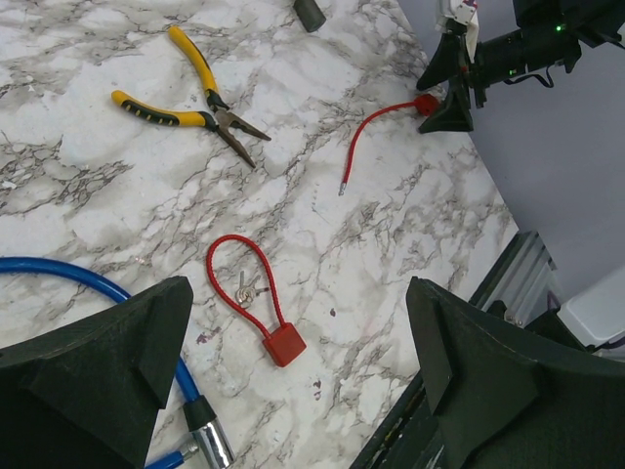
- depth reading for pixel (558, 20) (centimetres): 46.2
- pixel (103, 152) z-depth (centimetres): 33.7
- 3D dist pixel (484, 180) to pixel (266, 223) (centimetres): 46.2
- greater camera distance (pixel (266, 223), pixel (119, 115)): pixel (266, 223)
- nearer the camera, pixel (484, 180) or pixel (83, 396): pixel (83, 396)
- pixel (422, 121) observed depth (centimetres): 62.1
